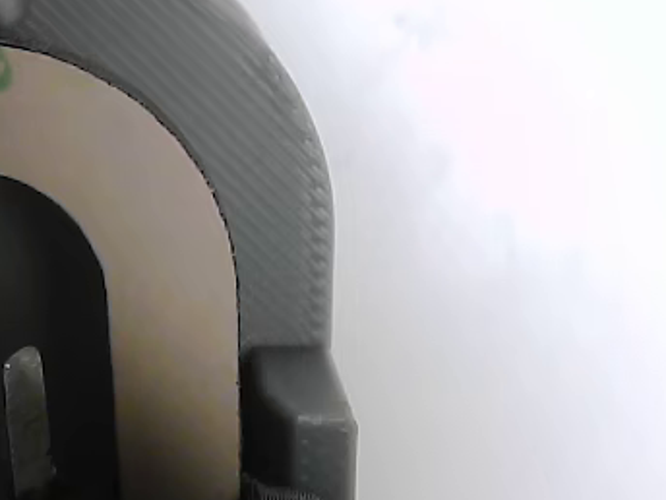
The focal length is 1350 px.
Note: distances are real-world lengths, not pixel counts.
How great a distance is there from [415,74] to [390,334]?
3.9cm

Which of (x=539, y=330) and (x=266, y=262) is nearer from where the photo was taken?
(x=266, y=262)

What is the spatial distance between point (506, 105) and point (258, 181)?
6.6 cm

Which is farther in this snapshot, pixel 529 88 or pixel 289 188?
pixel 529 88

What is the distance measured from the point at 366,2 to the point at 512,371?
0.060 metres

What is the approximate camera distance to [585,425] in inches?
8.17

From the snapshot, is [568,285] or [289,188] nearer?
[289,188]

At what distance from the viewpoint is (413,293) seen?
0.199 meters

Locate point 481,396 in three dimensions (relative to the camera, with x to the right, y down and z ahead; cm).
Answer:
(2.3, 2.2, 20.4)

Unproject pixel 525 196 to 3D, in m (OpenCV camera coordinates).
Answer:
(0.029, -0.008, 0.197)

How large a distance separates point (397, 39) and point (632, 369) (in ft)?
0.210

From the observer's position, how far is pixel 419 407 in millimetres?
204

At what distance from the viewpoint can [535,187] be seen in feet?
0.647

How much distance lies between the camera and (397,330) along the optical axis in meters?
0.200

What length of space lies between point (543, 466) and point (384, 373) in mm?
31

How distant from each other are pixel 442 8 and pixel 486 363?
0.178 feet

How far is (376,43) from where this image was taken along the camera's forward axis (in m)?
0.190

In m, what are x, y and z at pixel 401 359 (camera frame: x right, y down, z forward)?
(0.010, 0.016, 0.201)

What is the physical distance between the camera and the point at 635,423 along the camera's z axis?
0.208 m

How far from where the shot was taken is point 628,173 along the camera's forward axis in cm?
19.8

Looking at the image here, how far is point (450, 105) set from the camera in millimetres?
193
